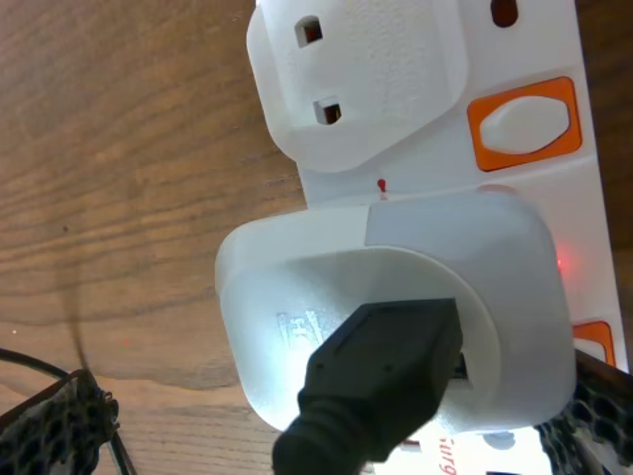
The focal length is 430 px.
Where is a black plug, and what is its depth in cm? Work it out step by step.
Pixel: (385, 360)
Endpoints: (309, 363), (431, 416)
Apparent span = √((431 - 309)² + (416 - 363)²) = 133 px
Physical span ≈ 1.6 cm
Distance from the camera = focal length · physical span / apparent span = 430 · 1.6 / 133 = 5.2 cm
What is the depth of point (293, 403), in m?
0.090
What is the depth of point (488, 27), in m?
0.086
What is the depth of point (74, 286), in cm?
19.9
